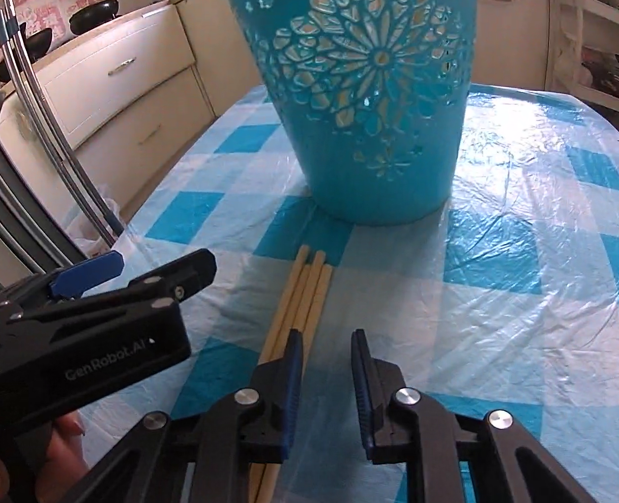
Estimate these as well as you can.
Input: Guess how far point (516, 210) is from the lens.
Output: It's 169 mm away.
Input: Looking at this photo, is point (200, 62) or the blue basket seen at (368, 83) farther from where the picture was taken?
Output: That's point (200, 62).
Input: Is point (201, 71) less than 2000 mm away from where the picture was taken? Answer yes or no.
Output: yes
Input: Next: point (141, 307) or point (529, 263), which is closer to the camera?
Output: Point (141, 307), by the look of it.
